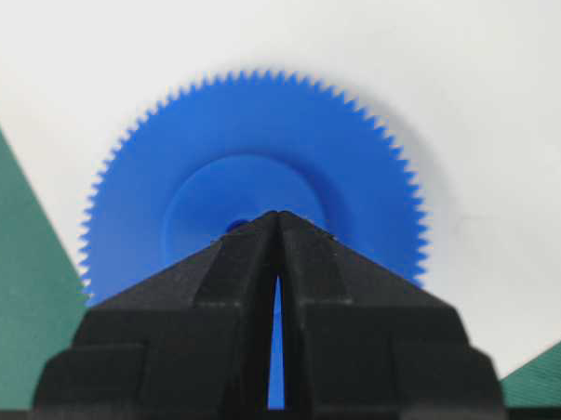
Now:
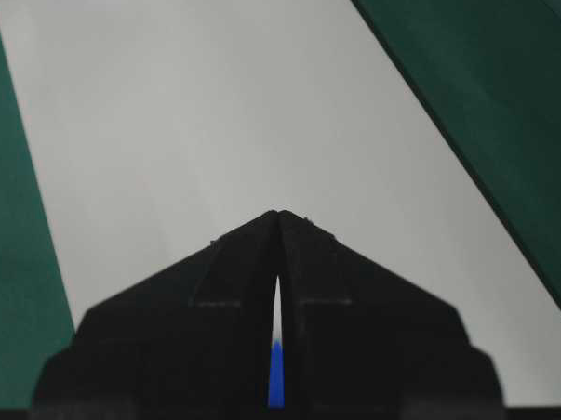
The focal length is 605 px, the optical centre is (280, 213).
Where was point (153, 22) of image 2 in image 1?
out of view
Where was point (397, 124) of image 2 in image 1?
out of view
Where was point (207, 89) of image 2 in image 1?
out of view
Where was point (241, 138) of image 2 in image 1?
out of view
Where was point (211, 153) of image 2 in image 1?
out of view
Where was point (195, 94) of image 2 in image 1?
out of view
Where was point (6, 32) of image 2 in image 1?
out of view
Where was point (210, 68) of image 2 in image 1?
out of view
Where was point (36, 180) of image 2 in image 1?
out of view
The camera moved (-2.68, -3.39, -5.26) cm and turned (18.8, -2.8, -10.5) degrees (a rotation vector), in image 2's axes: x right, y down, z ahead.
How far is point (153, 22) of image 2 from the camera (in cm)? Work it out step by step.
In image 1: out of view, so can't triangulate
Estimated depth: about 41.9 cm
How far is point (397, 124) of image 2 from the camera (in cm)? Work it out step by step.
In image 1: out of view, so can't triangulate
Estimated depth: about 35.8 cm
